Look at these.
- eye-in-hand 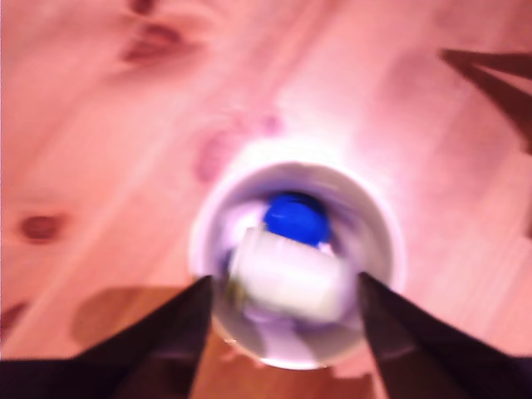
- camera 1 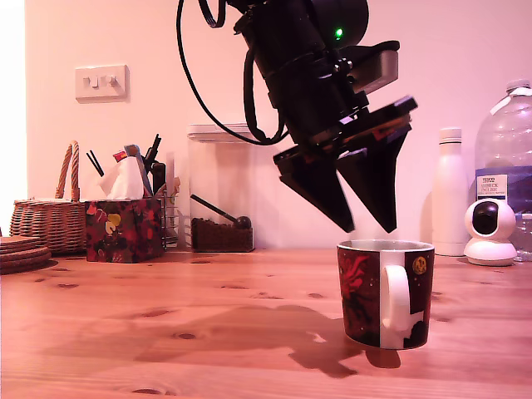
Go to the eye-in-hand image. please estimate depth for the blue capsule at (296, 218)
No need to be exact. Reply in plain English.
Around 0.21m.
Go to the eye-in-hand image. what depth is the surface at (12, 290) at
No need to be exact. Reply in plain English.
I'd estimate 0.21m.
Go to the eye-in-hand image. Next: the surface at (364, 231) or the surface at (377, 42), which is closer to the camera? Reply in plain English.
The surface at (364, 231) is in front.
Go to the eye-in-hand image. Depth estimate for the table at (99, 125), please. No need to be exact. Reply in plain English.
It's about 0.23m away.
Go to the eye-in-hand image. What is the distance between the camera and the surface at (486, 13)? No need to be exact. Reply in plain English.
Around 0.25m.
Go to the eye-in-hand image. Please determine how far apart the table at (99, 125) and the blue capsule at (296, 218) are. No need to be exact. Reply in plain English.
That's roughly 0.13m.
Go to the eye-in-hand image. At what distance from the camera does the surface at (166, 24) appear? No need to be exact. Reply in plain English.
About 0.24m from the camera.
